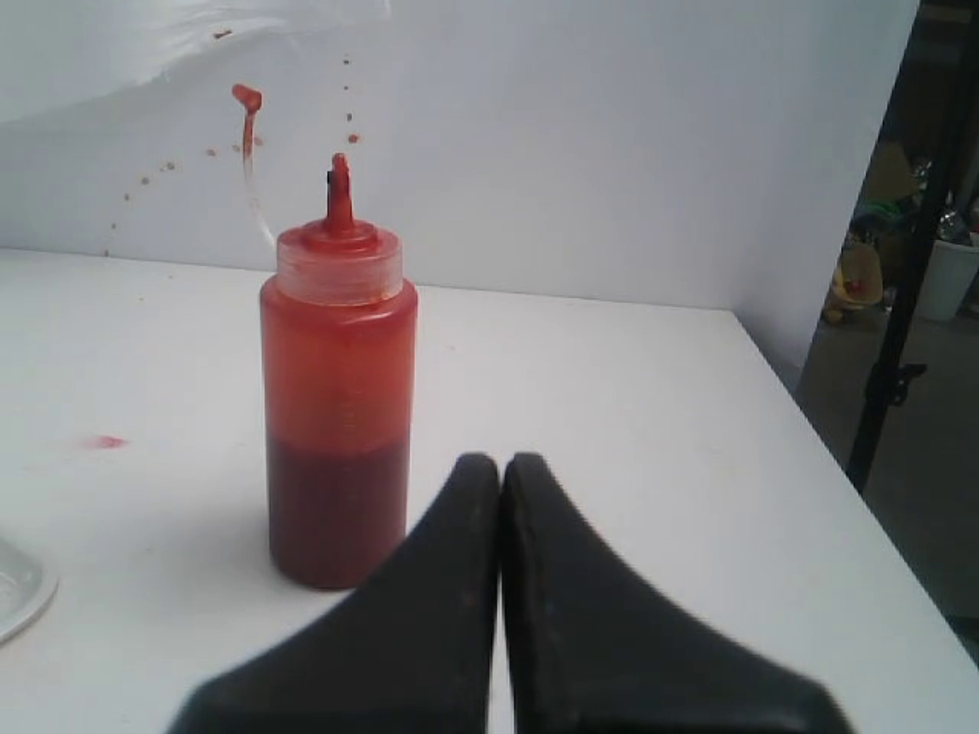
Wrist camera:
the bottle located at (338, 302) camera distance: 31.7 cm
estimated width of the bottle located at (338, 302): 6.6 cm
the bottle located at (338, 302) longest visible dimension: 20.9 cm
